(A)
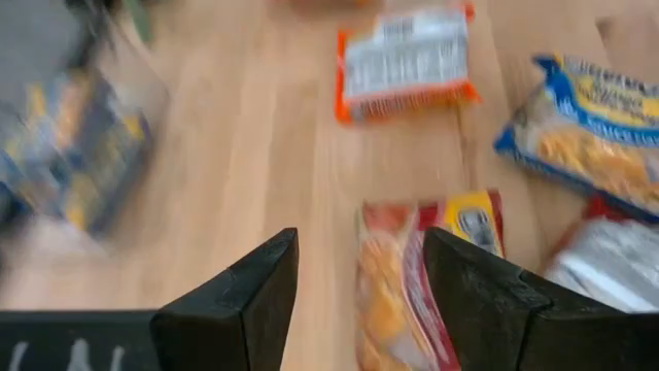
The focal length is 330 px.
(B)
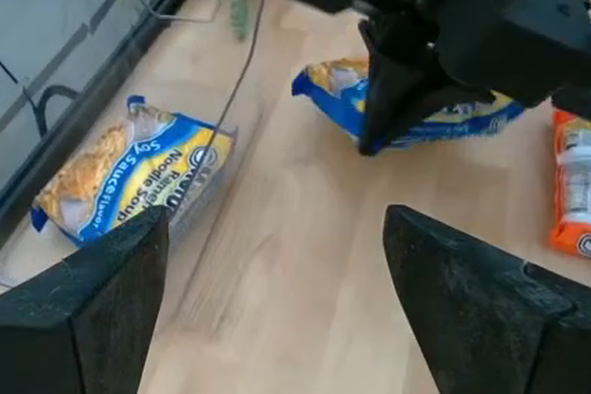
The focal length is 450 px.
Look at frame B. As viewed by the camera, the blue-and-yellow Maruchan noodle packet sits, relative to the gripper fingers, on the left.
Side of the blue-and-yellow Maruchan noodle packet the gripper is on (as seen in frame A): left
